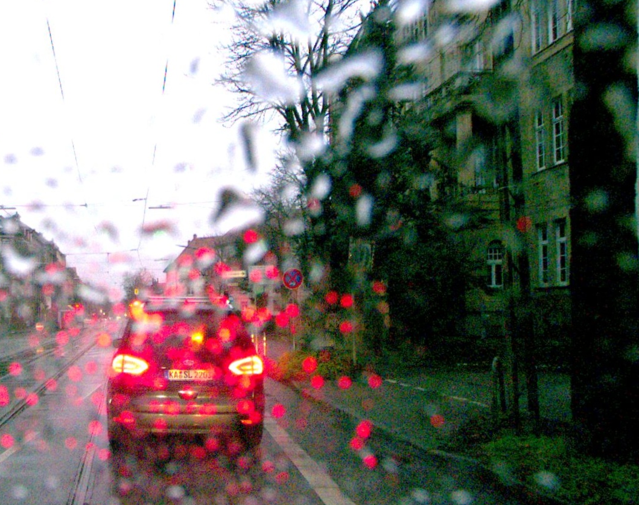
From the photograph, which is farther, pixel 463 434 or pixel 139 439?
pixel 463 434

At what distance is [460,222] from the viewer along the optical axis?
2415 centimetres

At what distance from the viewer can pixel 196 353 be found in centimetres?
607

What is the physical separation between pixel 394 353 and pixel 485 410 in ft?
37.6

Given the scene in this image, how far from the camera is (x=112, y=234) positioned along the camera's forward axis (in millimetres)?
45252

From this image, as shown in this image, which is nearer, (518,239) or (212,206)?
(518,239)

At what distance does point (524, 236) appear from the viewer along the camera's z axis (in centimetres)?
741

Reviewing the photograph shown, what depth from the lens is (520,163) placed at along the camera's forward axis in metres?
7.64

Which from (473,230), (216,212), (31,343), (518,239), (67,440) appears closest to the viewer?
(67,440)

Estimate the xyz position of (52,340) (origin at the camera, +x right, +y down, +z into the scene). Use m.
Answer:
(-21.07, 6.74, 42.49)

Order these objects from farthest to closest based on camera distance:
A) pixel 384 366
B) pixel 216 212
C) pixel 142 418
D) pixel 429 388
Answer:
pixel 216 212 > pixel 384 366 > pixel 429 388 > pixel 142 418

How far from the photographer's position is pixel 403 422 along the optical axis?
29.0ft

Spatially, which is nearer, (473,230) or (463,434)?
(463,434)

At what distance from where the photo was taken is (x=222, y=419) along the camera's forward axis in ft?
19.7

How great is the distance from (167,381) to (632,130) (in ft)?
16.3

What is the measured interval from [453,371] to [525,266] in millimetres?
8206

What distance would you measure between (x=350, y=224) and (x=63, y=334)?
104ft

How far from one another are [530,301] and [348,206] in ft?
47.8

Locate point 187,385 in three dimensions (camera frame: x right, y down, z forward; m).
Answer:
(-1.39, 1.38, 5.98)

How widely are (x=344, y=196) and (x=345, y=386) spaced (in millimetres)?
10403

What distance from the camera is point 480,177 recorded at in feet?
89.1

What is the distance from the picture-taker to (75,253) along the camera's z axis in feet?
143

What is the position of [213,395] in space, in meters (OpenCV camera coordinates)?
(-1.12, 1.48, 5.99)
